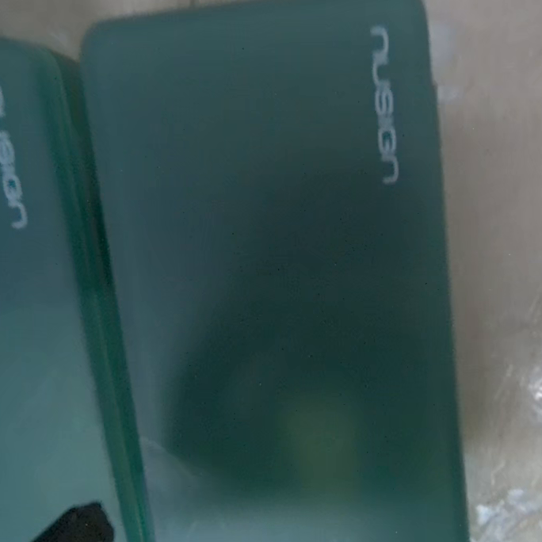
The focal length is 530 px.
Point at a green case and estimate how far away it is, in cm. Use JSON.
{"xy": [264, 110], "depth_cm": 10.7}
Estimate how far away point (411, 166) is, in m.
0.11
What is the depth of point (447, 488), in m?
0.12
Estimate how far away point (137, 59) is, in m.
0.11
